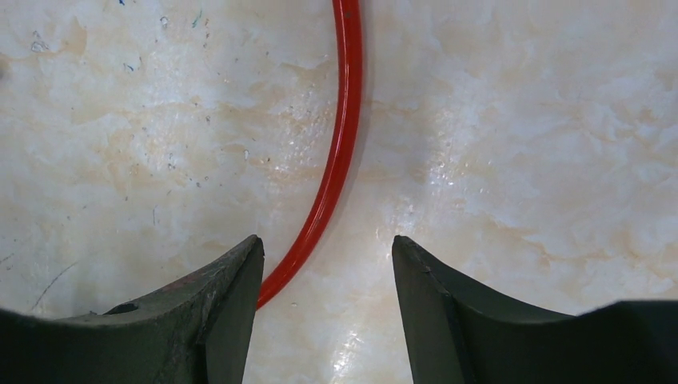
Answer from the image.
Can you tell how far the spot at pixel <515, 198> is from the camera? 0.198 metres
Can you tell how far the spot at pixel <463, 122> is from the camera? 0.188 metres
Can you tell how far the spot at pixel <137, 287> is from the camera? 0.253 metres
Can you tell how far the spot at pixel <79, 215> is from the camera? 0.239 metres
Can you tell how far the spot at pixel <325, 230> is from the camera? 0.219 metres
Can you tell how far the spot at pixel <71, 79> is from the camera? 0.208 metres
